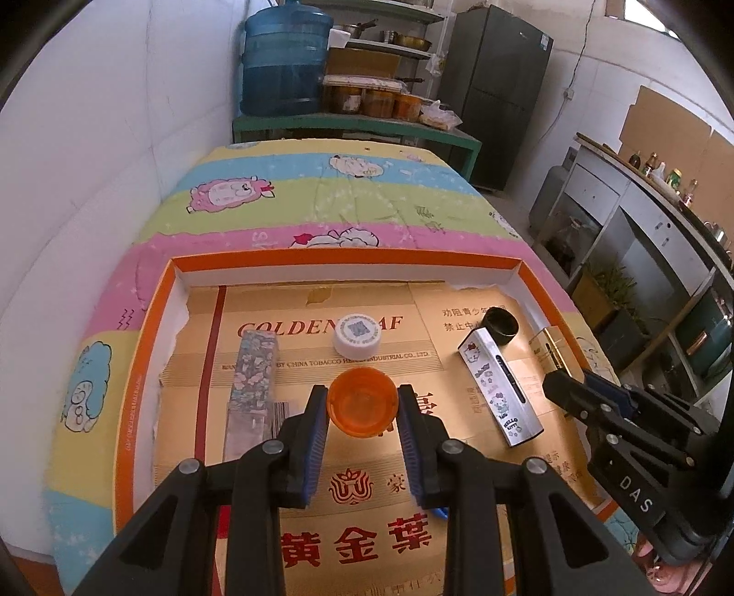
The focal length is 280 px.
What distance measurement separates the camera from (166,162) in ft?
0.969

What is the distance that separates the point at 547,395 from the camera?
141 millimetres

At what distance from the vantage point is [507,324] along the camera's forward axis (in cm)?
20.4

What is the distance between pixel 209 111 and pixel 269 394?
0.636 m

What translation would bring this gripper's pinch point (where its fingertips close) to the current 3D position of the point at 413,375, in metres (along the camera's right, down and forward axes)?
(0.031, -0.001, 0.041)

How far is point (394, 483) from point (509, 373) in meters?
0.092

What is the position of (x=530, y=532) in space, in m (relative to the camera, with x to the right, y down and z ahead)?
(0.039, 0.049, 0.042)

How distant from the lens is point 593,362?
20.9cm

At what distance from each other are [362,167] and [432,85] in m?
1.711

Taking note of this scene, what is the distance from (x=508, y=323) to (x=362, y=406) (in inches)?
5.88

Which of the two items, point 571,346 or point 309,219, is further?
point 309,219

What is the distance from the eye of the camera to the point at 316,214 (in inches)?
11.26

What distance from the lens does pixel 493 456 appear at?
5.62 inches

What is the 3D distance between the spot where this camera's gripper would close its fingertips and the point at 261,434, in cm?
5.2

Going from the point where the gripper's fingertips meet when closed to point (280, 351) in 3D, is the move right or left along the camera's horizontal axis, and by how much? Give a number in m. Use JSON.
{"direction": "left", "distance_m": 0.050}

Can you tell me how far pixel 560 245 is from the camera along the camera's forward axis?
1.179 meters

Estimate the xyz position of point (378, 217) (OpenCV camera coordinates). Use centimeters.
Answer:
(1.6, -11.4, 29.8)

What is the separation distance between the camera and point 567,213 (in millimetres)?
1079

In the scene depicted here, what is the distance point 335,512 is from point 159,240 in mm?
289

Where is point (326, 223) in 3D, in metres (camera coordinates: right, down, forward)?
(-0.038, -0.099, 0.276)

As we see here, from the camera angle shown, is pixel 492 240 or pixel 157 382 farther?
pixel 492 240

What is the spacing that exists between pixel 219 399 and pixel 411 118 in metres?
0.985

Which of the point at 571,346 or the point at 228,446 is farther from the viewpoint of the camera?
the point at 571,346

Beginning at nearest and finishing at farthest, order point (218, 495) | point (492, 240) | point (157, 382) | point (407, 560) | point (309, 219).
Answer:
point (218, 495) → point (407, 560) → point (157, 382) → point (309, 219) → point (492, 240)

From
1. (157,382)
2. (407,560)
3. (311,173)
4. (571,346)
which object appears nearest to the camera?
(407,560)

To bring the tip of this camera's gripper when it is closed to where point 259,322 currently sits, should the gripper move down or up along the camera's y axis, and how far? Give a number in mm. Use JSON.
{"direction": "up", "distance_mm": 33}

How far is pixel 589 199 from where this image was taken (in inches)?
34.43
